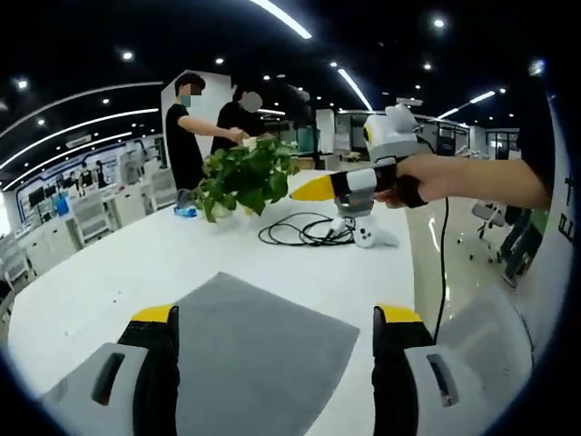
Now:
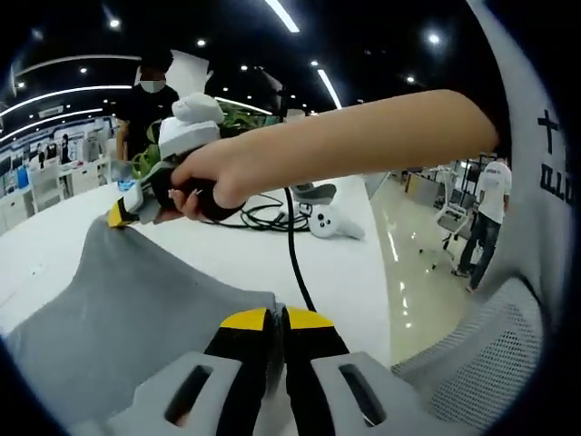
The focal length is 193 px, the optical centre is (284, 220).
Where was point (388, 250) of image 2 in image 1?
[428, 243]
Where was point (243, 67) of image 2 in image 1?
[266, 77]
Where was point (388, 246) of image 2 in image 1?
[430, 239]
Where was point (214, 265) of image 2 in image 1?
[286, 279]
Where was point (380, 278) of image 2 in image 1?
[410, 278]
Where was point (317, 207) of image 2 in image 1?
[359, 220]
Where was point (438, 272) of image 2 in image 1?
[476, 261]
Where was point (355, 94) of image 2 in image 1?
[379, 88]
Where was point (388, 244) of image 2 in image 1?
[429, 238]
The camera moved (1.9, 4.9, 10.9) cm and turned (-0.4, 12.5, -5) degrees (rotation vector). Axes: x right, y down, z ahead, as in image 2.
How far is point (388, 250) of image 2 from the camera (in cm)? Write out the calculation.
Match in image 1: (428, 243)
Lens distortion: too large to triangulate
Estimated depth ≈ 207.0 cm
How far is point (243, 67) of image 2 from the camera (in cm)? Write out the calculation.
Match in image 1: (266, 77)
Lens distortion: too large to triangulate
Estimated depth ≈ 314.4 cm
